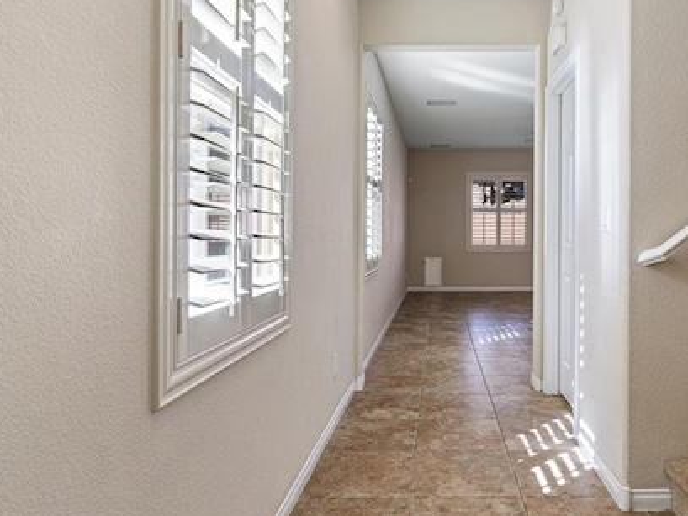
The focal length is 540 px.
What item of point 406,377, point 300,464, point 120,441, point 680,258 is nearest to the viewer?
point 120,441

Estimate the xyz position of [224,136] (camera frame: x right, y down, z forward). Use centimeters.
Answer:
(-30, -32, 147)

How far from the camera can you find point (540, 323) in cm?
364

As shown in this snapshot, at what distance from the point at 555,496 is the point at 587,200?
1389mm

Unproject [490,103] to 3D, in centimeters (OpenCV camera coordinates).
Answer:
(186, -196, 663)

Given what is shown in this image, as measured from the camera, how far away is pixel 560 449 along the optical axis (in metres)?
2.65

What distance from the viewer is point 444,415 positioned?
10.6ft

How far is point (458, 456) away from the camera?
8.62 ft

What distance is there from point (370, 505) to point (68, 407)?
160cm

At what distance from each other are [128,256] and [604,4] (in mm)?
2279

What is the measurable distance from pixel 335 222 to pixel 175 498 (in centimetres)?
201

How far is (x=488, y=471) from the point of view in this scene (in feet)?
8.00

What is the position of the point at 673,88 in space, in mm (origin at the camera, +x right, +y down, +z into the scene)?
(1288, -666, 1951)

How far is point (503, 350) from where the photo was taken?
497 centimetres

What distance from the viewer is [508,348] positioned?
5029 mm

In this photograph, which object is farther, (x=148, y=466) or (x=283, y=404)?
(x=283, y=404)

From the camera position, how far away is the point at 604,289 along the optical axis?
2.29 m

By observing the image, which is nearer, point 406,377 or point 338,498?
point 338,498

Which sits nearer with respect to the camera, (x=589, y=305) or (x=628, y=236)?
(x=628, y=236)

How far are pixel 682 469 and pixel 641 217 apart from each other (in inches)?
38.1

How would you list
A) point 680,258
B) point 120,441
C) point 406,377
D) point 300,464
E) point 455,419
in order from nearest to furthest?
point 120,441
point 680,258
point 300,464
point 455,419
point 406,377

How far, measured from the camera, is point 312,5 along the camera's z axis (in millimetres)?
2463

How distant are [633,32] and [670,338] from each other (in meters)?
1.21
